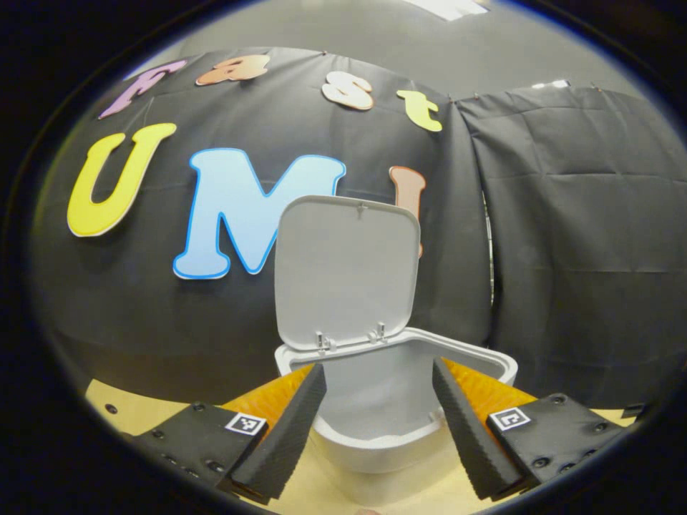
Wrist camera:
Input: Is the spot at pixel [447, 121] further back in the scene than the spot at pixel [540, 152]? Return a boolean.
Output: true
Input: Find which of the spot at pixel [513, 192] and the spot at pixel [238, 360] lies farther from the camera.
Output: the spot at pixel [513, 192]
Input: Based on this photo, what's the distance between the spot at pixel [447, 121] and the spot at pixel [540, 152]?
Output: ~486 millimeters
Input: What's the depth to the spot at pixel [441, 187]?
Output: ~786 millimeters
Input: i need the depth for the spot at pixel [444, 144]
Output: ~823 millimeters
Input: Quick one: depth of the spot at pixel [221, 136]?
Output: ~439 millimeters
